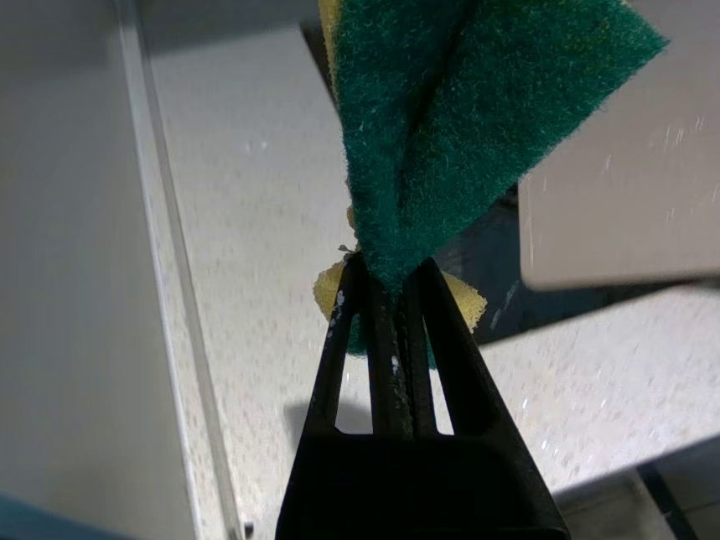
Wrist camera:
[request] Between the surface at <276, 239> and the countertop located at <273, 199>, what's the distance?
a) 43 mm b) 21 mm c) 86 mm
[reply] a
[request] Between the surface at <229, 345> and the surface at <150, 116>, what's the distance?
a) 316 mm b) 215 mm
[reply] b
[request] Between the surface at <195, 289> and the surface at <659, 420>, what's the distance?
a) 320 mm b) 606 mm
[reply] a
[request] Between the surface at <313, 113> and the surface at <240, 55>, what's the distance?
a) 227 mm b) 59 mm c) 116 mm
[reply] c
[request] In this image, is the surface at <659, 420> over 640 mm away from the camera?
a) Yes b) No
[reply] b
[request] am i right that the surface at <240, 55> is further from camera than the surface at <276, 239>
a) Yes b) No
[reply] a
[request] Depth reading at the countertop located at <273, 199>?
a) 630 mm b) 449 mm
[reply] b
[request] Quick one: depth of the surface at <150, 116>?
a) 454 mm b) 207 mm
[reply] a
